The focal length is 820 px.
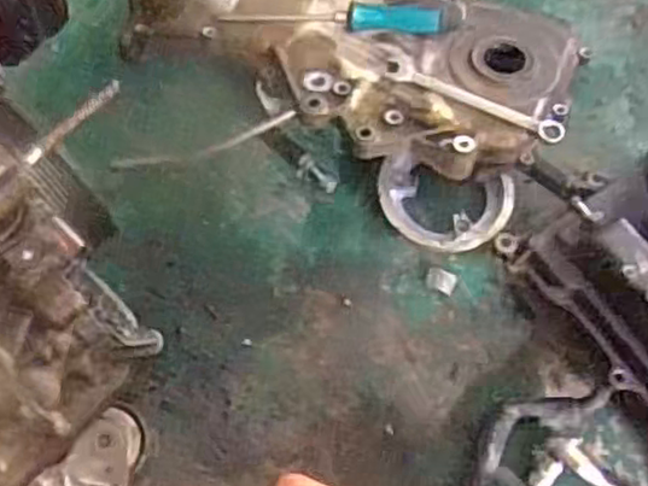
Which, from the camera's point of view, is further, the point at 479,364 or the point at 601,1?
the point at 601,1

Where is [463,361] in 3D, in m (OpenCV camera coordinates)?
(0.116, 0.099, 0.704)

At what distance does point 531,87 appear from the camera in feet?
2.380

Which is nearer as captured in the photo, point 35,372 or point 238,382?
point 35,372

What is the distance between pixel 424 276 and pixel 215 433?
0.229 meters

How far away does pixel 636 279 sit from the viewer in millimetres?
631

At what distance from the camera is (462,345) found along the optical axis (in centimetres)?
71.0

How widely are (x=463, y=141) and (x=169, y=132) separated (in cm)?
27.4

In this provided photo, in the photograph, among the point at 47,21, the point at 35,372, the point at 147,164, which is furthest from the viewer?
the point at 147,164

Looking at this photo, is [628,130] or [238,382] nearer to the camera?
[238,382]

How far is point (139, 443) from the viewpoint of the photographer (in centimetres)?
65.8

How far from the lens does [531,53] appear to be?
74.0 cm

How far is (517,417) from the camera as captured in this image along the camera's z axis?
2.259ft

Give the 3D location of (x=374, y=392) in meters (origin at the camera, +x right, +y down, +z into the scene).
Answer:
(0.042, 0.126, 0.704)

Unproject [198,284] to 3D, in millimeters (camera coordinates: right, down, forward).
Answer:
(-112, 37, 730)

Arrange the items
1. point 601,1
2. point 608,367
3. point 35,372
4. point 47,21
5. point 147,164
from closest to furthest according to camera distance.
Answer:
point 47,21, point 35,372, point 608,367, point 147,164, point 601,1

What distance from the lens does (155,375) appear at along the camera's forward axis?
695mm

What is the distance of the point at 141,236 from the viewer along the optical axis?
2.416 feet

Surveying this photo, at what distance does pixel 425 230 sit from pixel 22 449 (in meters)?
0.380

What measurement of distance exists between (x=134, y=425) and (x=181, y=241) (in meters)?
0.172

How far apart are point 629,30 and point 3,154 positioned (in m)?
0.768

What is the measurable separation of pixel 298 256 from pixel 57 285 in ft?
1.059

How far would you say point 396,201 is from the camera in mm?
747
